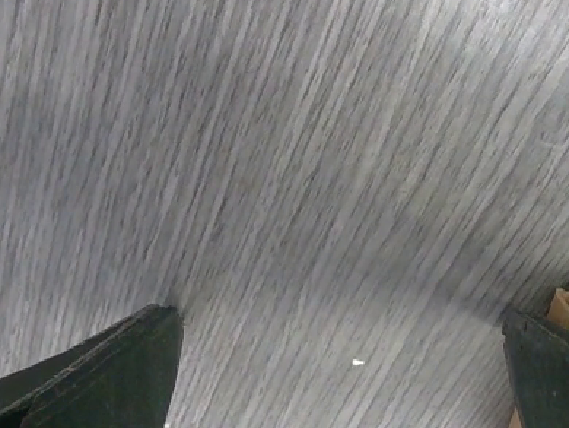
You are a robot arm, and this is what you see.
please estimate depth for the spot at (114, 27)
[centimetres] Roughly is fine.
13 centimetres

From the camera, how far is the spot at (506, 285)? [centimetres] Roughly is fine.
14 centimetres

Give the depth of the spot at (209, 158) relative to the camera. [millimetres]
136 millimetres

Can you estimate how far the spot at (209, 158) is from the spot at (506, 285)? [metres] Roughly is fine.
0.08 metres

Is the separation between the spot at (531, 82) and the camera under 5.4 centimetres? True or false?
False

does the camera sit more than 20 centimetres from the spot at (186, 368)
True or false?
False

